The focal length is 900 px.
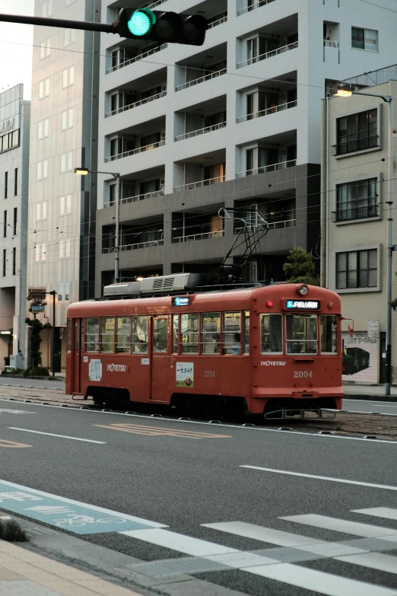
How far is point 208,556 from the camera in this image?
6.84m

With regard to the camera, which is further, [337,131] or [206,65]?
[206,65]

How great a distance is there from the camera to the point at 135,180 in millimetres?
61000

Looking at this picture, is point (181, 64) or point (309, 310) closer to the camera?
point (309, 310)

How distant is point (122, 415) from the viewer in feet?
72.5

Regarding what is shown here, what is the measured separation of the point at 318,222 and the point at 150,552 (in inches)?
1516

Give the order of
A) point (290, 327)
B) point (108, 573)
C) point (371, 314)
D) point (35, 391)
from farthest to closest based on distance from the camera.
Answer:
point (371, 314)
point (35, 391)
point (290, 327)
point (108, 573)

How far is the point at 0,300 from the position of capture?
254ft

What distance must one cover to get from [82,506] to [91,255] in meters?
55.9

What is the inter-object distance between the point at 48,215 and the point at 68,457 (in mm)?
57704

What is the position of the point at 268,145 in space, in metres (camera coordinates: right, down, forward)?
(3.73, -8.19, 48.19)

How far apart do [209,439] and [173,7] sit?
143 ft

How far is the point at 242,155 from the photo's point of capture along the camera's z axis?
49.2 metres

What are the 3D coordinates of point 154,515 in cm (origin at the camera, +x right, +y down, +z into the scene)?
(-43, 209, 866)

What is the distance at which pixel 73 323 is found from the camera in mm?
26484

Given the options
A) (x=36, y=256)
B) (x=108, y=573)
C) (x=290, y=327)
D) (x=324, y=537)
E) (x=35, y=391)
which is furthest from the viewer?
(x=36, y=256)

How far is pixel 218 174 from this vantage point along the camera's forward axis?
53188 mm

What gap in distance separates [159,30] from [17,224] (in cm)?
6848

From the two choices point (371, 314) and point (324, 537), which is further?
point (371, 314)

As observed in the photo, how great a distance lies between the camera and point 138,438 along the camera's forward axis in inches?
639

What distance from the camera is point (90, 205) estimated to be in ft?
213

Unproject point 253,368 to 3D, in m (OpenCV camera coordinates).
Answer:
(1.19, 1.53, 19.41)

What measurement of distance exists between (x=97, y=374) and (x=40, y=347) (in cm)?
4694
